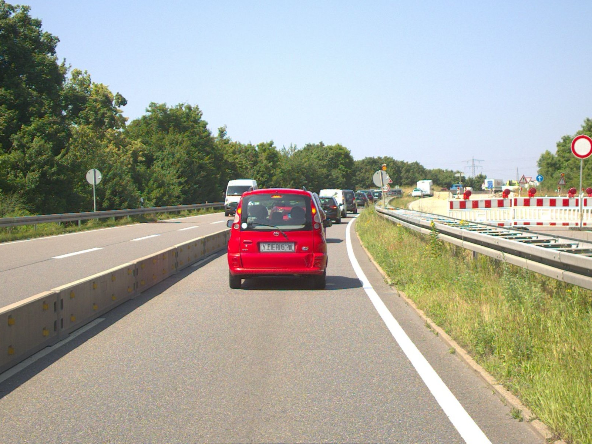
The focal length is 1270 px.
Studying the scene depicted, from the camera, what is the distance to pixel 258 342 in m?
13.3

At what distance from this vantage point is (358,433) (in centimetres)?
826

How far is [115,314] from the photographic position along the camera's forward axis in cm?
1631

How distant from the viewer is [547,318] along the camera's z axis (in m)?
12.1

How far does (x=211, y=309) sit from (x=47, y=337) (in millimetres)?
5131

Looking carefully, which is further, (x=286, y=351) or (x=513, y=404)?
(x=286, y=351)

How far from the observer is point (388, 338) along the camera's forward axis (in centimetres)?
1372

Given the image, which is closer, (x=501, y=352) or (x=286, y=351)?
(x=501, y=352)

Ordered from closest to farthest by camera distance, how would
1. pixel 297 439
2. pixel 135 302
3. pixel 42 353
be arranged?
1. pixel 297 439
2. pixel 42 353
3. pixel 135 302

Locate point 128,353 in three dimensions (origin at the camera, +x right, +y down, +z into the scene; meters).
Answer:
(-1.63, 1.27, 12.33)

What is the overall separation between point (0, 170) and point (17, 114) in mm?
4569

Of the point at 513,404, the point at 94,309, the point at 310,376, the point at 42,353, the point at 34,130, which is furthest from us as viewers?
the point at 34,130

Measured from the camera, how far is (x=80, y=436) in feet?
26.5

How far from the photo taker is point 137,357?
11971mm

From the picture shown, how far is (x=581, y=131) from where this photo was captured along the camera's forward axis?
4009cm

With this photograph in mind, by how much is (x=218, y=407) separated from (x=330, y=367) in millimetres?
2421

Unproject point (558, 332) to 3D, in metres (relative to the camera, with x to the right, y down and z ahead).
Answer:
(2.43, 1.02, 11.75)

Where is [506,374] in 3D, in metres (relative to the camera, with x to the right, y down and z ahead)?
(1.69, 1.22, 10.17)

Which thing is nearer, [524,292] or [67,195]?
[524,292]

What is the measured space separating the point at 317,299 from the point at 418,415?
33.3 ft

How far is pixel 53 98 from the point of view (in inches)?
2609

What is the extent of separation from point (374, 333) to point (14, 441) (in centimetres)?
677

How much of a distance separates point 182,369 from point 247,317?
483 cm
